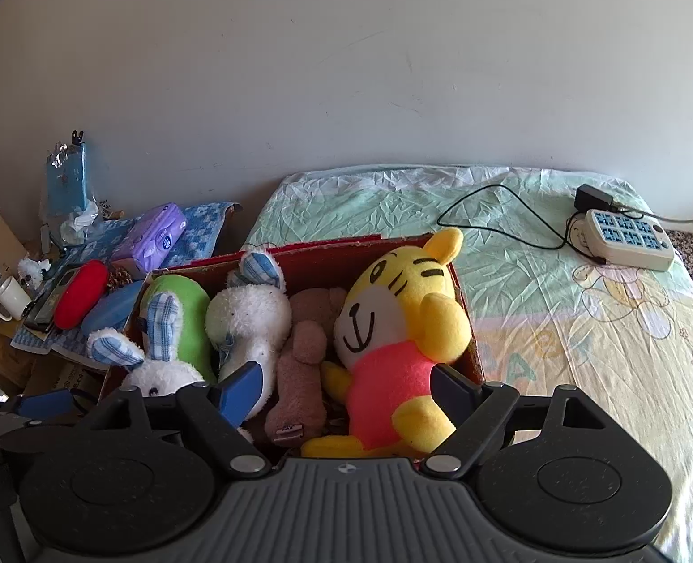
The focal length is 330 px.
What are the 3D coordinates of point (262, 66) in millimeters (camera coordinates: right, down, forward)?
(-158, -401, 518)

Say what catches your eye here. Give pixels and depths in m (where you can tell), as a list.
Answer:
- yellow tiger plush (402,317): 0.215 m
- white power strip (628,238): 0.363 m
- white bunny (250,317): 0.247 m
- green plush (187,308)
- brown plush (304,366): 0.248 m
- green bedsheet (572,308): 0.346 m

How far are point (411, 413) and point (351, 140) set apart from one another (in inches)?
22.17

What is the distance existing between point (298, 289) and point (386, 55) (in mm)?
444

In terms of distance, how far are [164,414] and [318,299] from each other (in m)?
0.222

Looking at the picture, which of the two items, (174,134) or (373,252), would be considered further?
(174,134)

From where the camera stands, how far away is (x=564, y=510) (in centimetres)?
3.7

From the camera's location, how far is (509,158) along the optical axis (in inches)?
22.38

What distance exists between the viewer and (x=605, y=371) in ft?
0.919

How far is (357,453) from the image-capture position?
0.198m

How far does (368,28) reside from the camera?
1.461 ft

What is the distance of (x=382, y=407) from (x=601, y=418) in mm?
148

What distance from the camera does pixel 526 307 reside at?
363 mm

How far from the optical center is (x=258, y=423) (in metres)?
0.231

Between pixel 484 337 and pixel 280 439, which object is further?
pixel 484 337

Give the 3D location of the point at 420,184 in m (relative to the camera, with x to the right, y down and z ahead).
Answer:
(0.133, -0.174, 0.576)

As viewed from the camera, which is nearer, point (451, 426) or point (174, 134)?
point (451, 426)

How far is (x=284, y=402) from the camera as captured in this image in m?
0.232
